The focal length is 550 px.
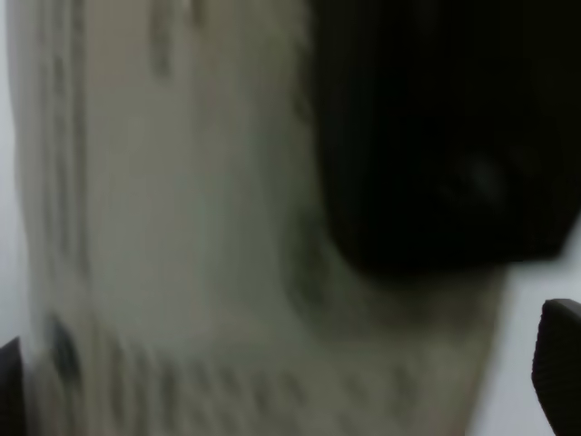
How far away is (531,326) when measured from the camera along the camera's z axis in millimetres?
348

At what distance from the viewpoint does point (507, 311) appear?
0.352 metres

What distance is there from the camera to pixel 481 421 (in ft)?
1.101

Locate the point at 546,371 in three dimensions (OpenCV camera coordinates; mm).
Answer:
(53, 32, 116)

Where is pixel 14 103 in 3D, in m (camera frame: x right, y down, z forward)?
(-0.211, -0.088, 0.424)

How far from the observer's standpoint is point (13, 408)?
94mm

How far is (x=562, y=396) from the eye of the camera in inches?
4.31

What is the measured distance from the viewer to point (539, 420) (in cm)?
33.3

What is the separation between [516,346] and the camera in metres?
0.345

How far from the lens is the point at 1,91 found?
1.387 ft

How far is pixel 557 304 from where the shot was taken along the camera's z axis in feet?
0.372
